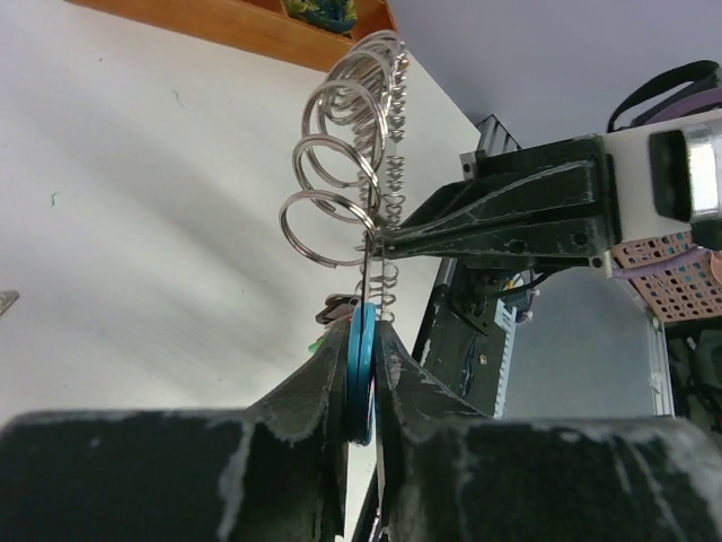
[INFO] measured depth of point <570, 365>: 61.5 cm
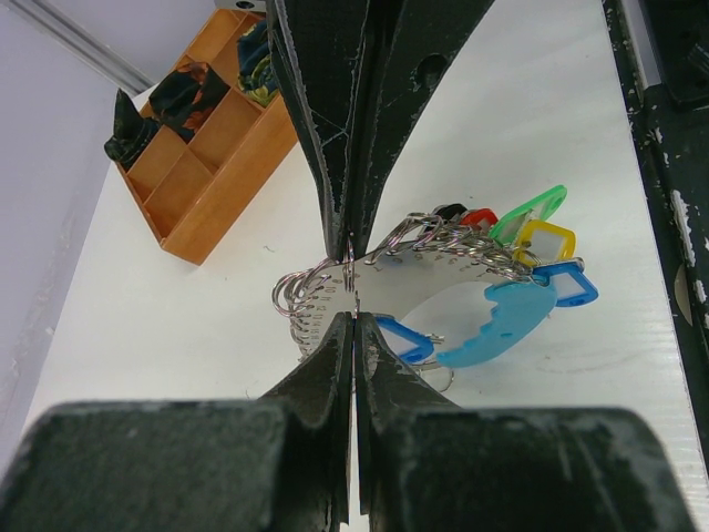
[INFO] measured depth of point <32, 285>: 60.2 cm
